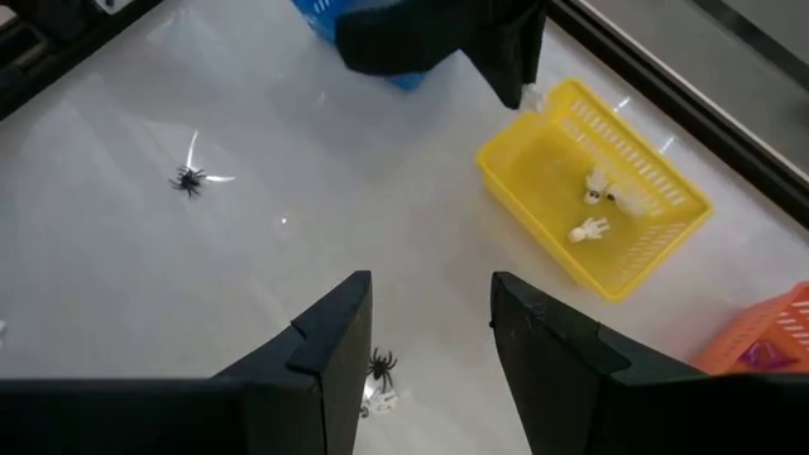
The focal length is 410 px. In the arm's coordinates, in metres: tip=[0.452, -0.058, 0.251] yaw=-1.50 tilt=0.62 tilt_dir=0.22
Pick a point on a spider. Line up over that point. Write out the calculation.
Spider: at (383, 364)
Spot straight below the gripper: (444, 322)
Error right in the image ≈ -0.051 m
Error up in the image ≈ -0.036 m
Image right, in the arm's axes = (cos(yaw), sin(yaw)) = (cos(-1.50), sin(-1.50)) = (0.071, -0.997)
Image up, in the arm's axes = (-sin(yaw), cos(yaw)) = (0.997, 0.071)
Move = error right × image right + error up × image up = -0.051 × (0.071, -0.997) + (-0.036) × (0.997, 0.071) = (-0.040, 0.048) m
New position = tip + move = (0.452, -0.058) + (-0.040, 0.048) = (0.412, -0.010) m
Length of the move = √((-0.040)² + 0.048²) = 0.062 m
Lined up before the move (within 0.02 m)? 0.062 ≥ 0.02, so no
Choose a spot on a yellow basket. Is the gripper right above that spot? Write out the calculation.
Yellow basket: at (537, 162)
Spot straight below the gripper: (444, 322)
Error right in the image ≈ 0.088 m
Error up in the image ≈ 0.142 m
Image right, in the arm's axes = (cos(yaw), sin(yaw)) = (cos(-1.50), sin(-1.50)) = (0.071, -0.997)
Image up, in the arm's axes = (-sin(yaw), cos(yaw)) = (0.997, 0.071)
Move = error right × image right + error up × image up = 0.088 × (0.071, -0.997) + 0.142 × (0.997, 0.071) = (0.148, -0.078) m
New position = tip + move = (0.452, -0.058) + (0.148, -0.078) = (0.600, -0.136) m
Length of the move = √(0.148² + (-0.078)²) = 0.167 m
Lined up (within 0.02 m)? 0.167 ≥ 0.02, so no
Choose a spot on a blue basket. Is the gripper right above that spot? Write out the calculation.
Blue basket: at (324, 24)
Spot straight below the gripper: (444, 322)
Error right in the image ≈ -0.105 m
Error up in the image ≈ 0.264 m
Image right, in the arm's axes = (cos(yaw), sin(yaw)) = (cos(-1.50), sin(-1.50)) = (0.071, -0.997)
Image up, in the arm's axes = (-sin(yaw), cos(yaw)) = (0.997, 0.071)
Move = error right × image right + error up × image up = -0.105 × (0.071, -0.997) + 0.264 × (0.997, 0.071) = (0.256, 0.123) m
New position = tip + move = (0.452, -0.058) + (0.256, 0.123) = (0.708, 0.065) m
Length of the move = √(0.256² + 0.123²) = 0.284 m
Lined up (within 0.02 m)? 0.284 ≥ 0.02, so no
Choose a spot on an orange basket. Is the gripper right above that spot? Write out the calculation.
Orange basket: at (776, 348)
Spot straight below the gripper: (444, 322)
Error right in the image ≈ 0.268 m
Error up in the image ≈ -0.020 m
Image right, in the arm's axes = (cos(yaw), sin(yaw)) = (cos(-1.50), sin(-1.50)) = (0.071, -0.997)
Image up, in the arm's axes = (-sin(yaw), cos(yaw)) = (0.997, 0.071)
Move = error right × image right + error up × image up = 0.268 × (0.071, -0.997) + (-0.020) × (0.997, 0.071) = (-0.001, -0.269) m
New position = tip + move = (0.452, -0.058) + (-0.001, -0.269) = (0.451, -0.327) m
Length of the move = √((-0.001)² + (-0.269)²) = 0.269 m
Lined up (within 0.02 m)? 0.269 ≥ 0.02, so no
